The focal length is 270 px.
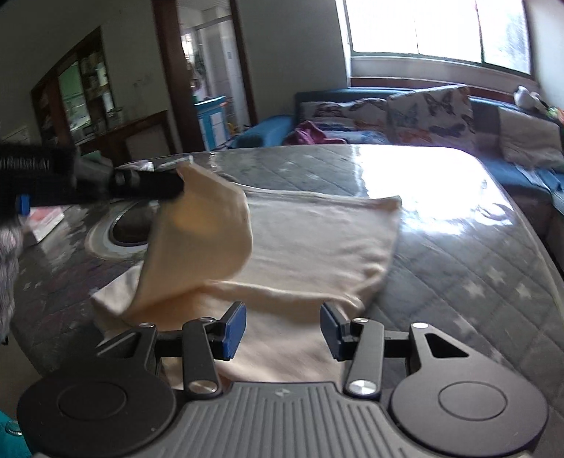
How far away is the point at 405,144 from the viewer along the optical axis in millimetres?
1612

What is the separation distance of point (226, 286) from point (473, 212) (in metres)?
0.344

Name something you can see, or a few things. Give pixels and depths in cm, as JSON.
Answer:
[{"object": "cream garment", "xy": [311, 245], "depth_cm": 30.5}]

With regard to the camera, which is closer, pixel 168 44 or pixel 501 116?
pixel 501 116

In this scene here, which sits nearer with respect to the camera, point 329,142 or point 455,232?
point 455,232

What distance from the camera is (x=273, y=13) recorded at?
1.639m

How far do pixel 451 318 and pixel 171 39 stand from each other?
2.856 metres

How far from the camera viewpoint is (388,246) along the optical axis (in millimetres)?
276

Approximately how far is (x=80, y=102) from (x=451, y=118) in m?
5.234

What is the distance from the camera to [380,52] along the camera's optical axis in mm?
2127

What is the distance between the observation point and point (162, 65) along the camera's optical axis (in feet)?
6.805

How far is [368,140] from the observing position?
1.576 meters

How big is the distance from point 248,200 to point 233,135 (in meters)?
3.907

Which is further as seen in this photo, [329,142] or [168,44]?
[168,44]

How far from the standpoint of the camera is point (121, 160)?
2.590m

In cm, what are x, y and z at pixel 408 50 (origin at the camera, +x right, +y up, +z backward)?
(122.0, 175.8, -204.2)

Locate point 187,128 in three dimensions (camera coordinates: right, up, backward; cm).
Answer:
(-92.3, 99.4, -245.5)

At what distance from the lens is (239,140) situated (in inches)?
56.91
